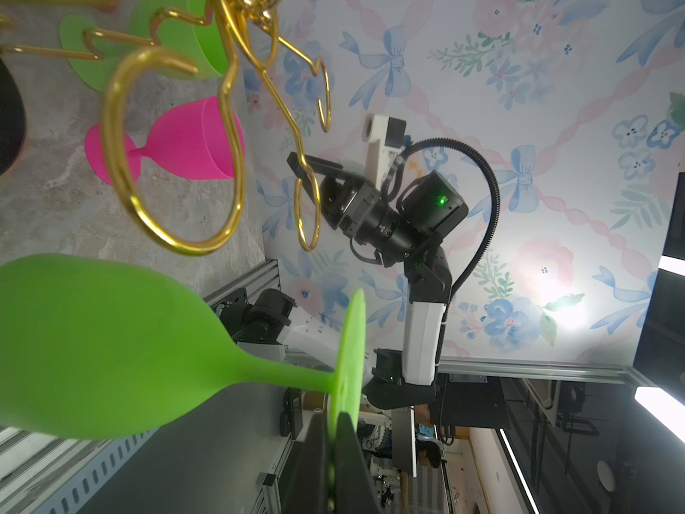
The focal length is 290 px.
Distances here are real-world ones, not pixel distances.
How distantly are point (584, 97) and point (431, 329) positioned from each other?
594 mm

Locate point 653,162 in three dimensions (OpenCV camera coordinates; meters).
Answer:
(0.658, -0.187, 0.644)

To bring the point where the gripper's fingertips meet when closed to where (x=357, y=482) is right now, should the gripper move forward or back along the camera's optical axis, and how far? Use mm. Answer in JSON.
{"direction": "back", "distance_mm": 30}

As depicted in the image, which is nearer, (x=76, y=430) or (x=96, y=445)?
(x=76, y=430)

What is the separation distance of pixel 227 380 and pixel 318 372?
3.9cm

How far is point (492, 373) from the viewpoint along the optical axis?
0.792m

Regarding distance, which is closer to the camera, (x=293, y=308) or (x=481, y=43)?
(x=293, y=308)

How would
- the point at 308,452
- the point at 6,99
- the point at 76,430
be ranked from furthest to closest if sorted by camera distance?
the point at 6,99 → the point at 76,430 → the point at 308,452

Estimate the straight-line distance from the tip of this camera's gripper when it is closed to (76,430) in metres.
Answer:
0.099

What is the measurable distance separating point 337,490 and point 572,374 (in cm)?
94.2

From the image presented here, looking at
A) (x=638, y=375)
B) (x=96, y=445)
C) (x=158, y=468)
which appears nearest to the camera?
(x=96, y=445)

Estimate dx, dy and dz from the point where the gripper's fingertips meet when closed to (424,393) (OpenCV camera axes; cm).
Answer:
(15.2, 18.2, 43.5)

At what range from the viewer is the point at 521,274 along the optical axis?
0.740m

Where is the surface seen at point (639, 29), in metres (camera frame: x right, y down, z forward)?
(0.592, -0.425, 0.611)

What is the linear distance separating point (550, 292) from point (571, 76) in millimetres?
456

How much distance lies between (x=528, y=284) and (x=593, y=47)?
1.603 ft

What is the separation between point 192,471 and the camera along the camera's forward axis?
47.6 cm

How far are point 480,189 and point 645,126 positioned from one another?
328mm

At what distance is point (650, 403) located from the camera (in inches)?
24.68

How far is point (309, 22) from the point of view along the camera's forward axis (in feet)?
2.316

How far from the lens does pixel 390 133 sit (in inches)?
13.98

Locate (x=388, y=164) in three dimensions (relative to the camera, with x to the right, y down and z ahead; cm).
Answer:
(5.8, -11.0, 37.3)

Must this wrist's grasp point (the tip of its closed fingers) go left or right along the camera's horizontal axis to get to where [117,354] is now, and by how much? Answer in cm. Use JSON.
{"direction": "left", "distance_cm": 8.1}

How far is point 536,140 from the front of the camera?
2.214ft

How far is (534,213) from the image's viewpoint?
0.704 m

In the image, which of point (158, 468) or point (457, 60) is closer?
point (158, 468)

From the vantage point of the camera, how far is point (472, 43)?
0.664 metres
